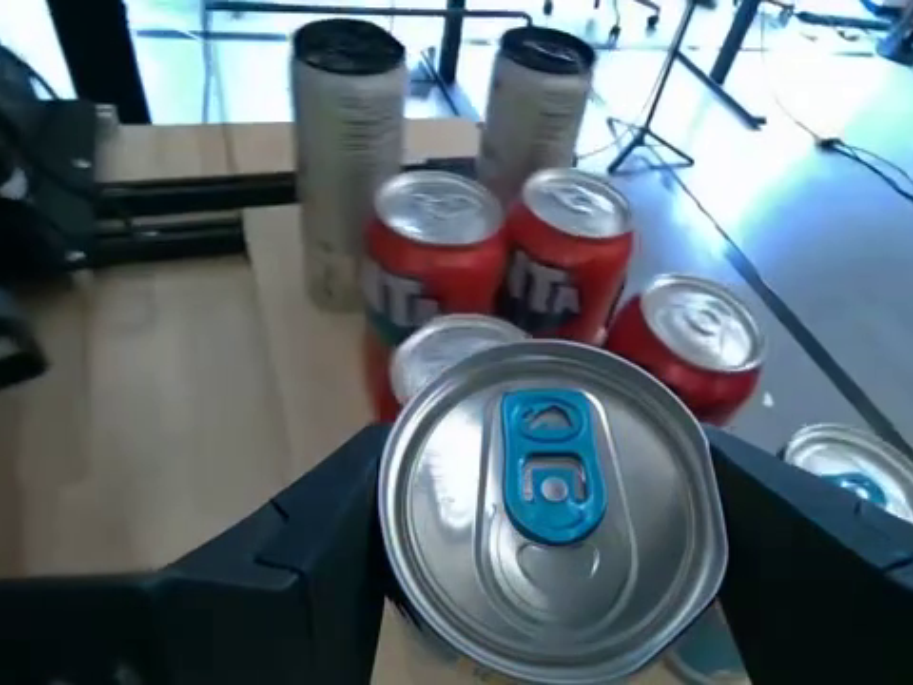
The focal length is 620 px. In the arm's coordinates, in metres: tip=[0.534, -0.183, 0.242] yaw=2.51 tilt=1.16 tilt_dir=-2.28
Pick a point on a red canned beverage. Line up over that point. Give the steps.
Red canned beverage: at (569, 217)
Spot straight below the gripper: (557, 449)
Error right in the picture: about 0.033 m
Error up in the picture: about 0.182 m
Picture right, in the arm's axes = (cos(yaw), sin(yaw)) = (cos(2.51), sin(2.51)) = (-0.807, 0.590)
Picture up, in the arm's axes = (-sin(yaw), cos(yaw)) = (-0.590, -0.807)
Move = error right * picture right + error up * picture up = 0.033 * (-0.807, 0.590) + 0.182 * (-0.590, -0.807) = (-0.134, -0.127) m
Target = tip + move = (0.534, -0.183) + (-0.134, -0.127) = (0.400, -0.310) m
Distance to move = sqrt((-0.134)^2 + (-0.127)^2) = 0.185 m
Lined up to begin with (within 0.02 m)? 0.185 >= 0.02, so no
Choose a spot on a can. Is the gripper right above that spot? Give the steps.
Can: at (552, 514)
Spot straight below the gripper: (557, 449)
Error right in the picture: about -0.005 m
Error up in the picture: about -0.020 m
Picture right, in the arm's axes = (cos(yaw), sin(yaw)) = (cos(2.51), sin(2.51)) = (-0.807, 0.590)
Picture up, in the arm's axes = (-sin(yaw), cos(yaw)) = (-0.590, -0.807)
Move = error right * picture right + error up * picture up = -0.005 * (-0.807, 0.590) + (-0.020) * (-0.590, -0.807) = (0.016, 0.013) m
Target = tip + move = (0.534, -0.183) + (0.016, 0.013) = (0.550, -0.170) m
Distance to move = sqrt(0.016^2 + 0.013^2) = 0.021 m
Lined up (within 0.02 m)? 0.021 >= 0.02, so no
